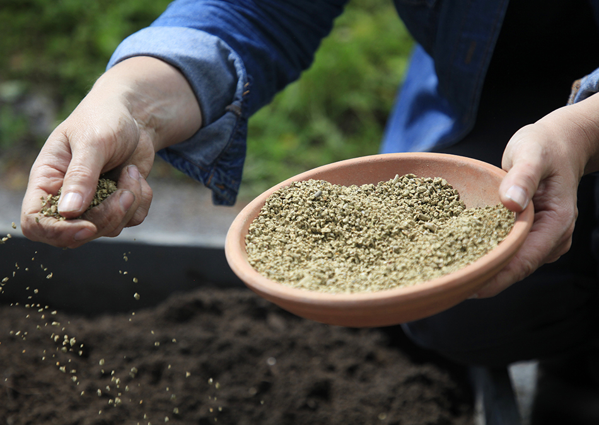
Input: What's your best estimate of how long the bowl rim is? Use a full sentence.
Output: The physical length of the bowl rim comes to roughly 197 mm.
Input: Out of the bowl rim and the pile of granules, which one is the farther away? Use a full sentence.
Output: For the bowl rim versus the pile of granules, the deeper object is the pile of granules.
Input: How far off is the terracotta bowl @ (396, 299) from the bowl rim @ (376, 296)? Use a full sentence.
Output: In the real scene, the bowl rim @ (376, 296) and the terracotta bowl @ (396, 299) are separated by 13 mm, point to point.
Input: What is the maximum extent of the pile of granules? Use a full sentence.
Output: Based on the photo, the length of the pile of granules is estimated at 195 mm.
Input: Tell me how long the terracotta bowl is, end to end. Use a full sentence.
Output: The length of the terracotta bowl is about 196 mm.
